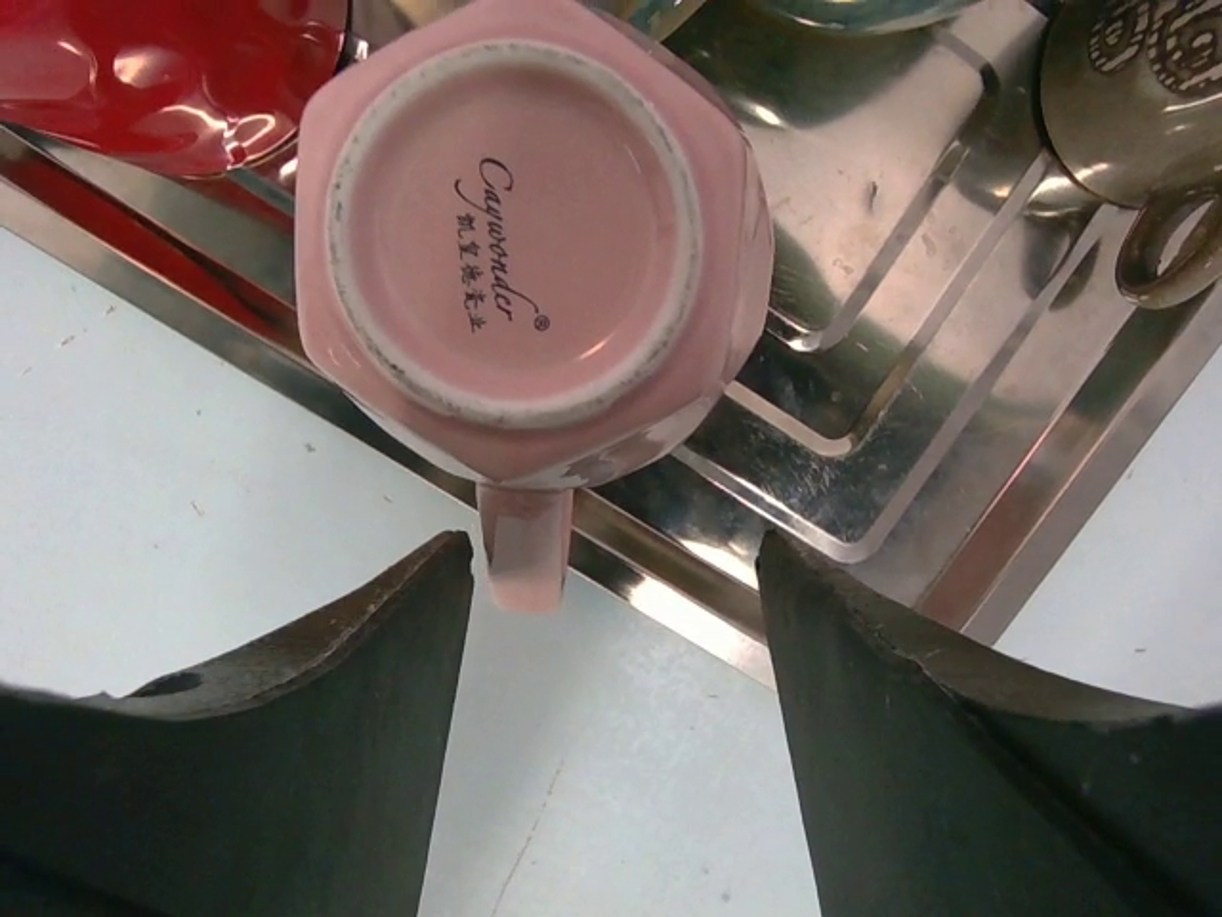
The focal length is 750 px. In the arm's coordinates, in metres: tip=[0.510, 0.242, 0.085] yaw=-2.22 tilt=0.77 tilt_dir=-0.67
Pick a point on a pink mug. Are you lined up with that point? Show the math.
Pink mug: pixel (537, 228)
Where the gripper would land if lowered straight down: (612, 494)
Offset right in the picture ≈ -0.010 m
Offset up in the picture ≈ 0.054 m
Picture right, in the arm's axes = (cos(yaw), sin(yaw)) = (cos(-2.22), sin(-2.22)) = (-0.605, -0.797)
Picture up, in the arm's axes = (-sin(yaw), cos(yaw)) = (0.797, -0.605)
Move = offset right * picture right + offset up * picture up = -0.010 * (-0.605, -0.797) + 0.054 * (0.797, -0.605) = (0.049, -0.025) m
Target = tip + move = (0.510, 0.242) + (0.049, -0.025) = (0.559, 0.217) m
Length of the move = sqrt(0.049^2 + (-0.025)^2) = 0.055 m
Lined up (within 0.02 m)? 0.055 >= 0.02, so no
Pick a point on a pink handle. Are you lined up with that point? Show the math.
Pink handle: pixel (527, 524)
Where the gripper would land if lowered straight down: (612, 494)
Offset right in the picture ≈ -0.015 m
Offset up in the picture ≈ 0.007 m (measured parallel to the ground, though from here the point appears below the landing spot)
Picture right, in the arm's axes = (cos(yaw), sin(yaw)) = (cos(-2.22), sin(-2.22)) = (-0.605, -0.797)
Picture up, in the arm's axes = (-sin(yaw), cos(yaw)) = (0.797, -0.605)
Move = offset right * picture right + offset up * picture up = -0.015 * (-0.605, -0.797) + 0.007 * (0.797, -0.605) = (0.015, 0.008) m
Target = tip + move = (0.510, 0.242) + (0.015, 0.008) = (0.525, 0.250) m
Length of the move = sqrt(0.015^2 + 0.008^2) = 0.017 m
Lined up (within 0.02 m)? 0.017 < 0.02, so yes
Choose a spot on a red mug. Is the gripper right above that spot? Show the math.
Red mug: pixel (176, 86)
Where the gripper would land if lowered straight down: (612, 494)
Offset right in the picture ≈ -0.090 m
Offset up in the picture ≈ 0.095 m
Picture right, in the arm's axes = (cos(yaw), sin(yaw)) = (cos(-2.22), sin(-2.22)) = (-0.605, -0.797)
Picture up, in the arm's axes = (-sin(yaw), cos(yaw)) = (0.797, -0.605)
Move = offset right * picture right + offset up * picture up = -0.090 * (-0.605, -0.797) + 0.095 * (0.797, -0.605) = (0.130, 0.014) m
Target = tip + move = (0.510, 0.242) + (0.130, 0.014) = (0.640, 0.256) m
Length of the move = sqrt(0.130^2 + 0.014^2) = 0.131 m
Lined up (within 0.02 m)? 0.131 >= 0.02, so no
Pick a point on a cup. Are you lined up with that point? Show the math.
Cup: pixel (1131, 75)
Where the gripper would land if lowered straight down: (612, 494)
Offset right in the picture ≈ 0.117 m
Offset up in the picture ≈ 0.101 m
Picture right, in the arm's axes = (cos(yaw), sin(yaw)) = (cos(-2.22), sin(-2.22)) = (-0.605, -0.797)
Picture up, in the arm's axes = (-sin(yaw), cos(yaw)) = (0.797, -0.605)
Move = offset right * picture right + offset up * picture up = 0.117 * (-0.605, -0.797) + 0.101 * (0.797, -0.605) = (0.010, -0.154) m
Target = tip + move = (0.510, 0.242) + (0.010, -0.154) = (0.520, 0.088) m
Length of the move = sqrt(0.010^2 + (-0.154)^2) = 0.154 m
Lined up (within 0.02 m)? 0.154 >= 0.02, so no
